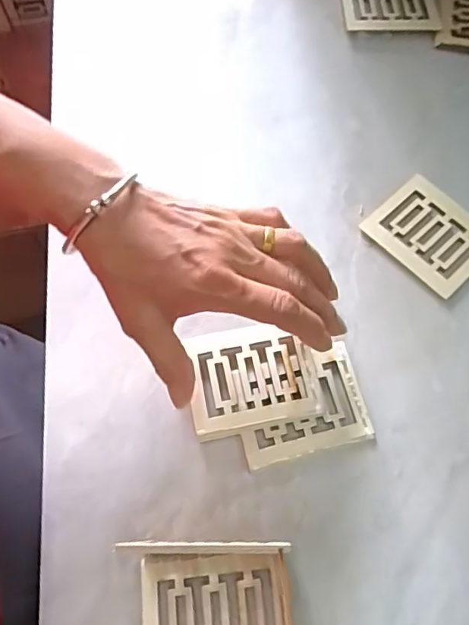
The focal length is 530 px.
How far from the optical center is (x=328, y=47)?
0.448m

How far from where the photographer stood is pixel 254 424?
320 mm

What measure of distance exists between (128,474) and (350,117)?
1.030 feet

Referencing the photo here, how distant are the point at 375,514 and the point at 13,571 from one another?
20.9 cm

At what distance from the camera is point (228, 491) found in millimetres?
313

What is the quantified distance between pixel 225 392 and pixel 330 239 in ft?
0.441

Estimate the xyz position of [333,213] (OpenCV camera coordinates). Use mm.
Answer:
(72, -72, 384)

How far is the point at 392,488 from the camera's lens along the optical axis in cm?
30.8

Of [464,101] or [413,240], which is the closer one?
[413,240]

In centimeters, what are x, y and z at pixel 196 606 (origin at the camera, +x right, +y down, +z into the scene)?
(-2.1, 16.2, 28.4)

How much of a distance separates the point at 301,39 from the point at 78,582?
0.433 metres

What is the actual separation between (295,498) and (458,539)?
0.097m

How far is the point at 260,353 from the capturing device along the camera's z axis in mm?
340

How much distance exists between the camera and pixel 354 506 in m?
0.306

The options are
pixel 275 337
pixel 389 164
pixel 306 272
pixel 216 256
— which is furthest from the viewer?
pixel 389 164

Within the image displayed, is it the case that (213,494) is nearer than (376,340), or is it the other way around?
(213,494)

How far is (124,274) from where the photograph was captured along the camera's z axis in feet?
0.902

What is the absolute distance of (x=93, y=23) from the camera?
480 mm

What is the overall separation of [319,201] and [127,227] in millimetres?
167

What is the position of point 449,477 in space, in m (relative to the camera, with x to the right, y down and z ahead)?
(0.130, 0.100, 0.309)

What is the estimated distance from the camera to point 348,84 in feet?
1.426

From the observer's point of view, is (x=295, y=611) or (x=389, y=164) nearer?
(x=295, y=611)

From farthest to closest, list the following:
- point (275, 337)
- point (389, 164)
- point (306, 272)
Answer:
point (389, 164), point (275, 337), point (306, 272)
